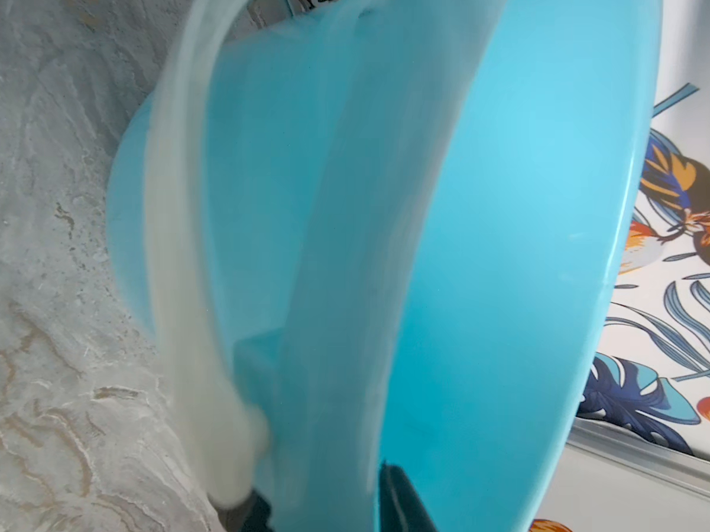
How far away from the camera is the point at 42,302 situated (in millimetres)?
160

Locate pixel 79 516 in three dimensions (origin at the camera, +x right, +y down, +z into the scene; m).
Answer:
(-0.133, 0.114, 0.187)

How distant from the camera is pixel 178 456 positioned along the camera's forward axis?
0.748 ft

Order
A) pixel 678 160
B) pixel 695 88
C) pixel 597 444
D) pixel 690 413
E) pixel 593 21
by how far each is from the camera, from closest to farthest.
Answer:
pixel 593 21 → pixel 695 88 → pixel 678 160 → pixel 690 413 → pixel 597 444

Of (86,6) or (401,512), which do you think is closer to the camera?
(401,512)

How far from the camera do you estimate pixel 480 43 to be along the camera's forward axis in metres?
0.06

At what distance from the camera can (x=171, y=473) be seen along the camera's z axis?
8.89 inches

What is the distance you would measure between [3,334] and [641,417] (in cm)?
59.9

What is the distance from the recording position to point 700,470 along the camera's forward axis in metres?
0.47

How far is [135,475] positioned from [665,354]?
1.453 ft

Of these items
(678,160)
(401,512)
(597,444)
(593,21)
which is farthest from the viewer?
(597,444)

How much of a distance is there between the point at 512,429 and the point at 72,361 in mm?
200

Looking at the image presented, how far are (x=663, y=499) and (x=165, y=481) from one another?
555mm

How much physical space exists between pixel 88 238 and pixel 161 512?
15.3cm

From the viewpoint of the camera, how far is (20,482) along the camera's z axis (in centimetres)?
16.3

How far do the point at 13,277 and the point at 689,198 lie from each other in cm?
36.6

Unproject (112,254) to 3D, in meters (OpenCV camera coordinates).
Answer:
(-0.111, -0.005, 0.178)

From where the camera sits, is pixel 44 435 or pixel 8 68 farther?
pixel 44 435

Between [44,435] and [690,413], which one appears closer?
[44,435]

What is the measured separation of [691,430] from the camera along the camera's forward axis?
457 mm

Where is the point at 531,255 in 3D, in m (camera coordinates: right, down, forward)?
(0.084, -0.005, 0.193)

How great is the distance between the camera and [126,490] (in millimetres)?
205

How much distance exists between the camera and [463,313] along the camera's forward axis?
20.5cm
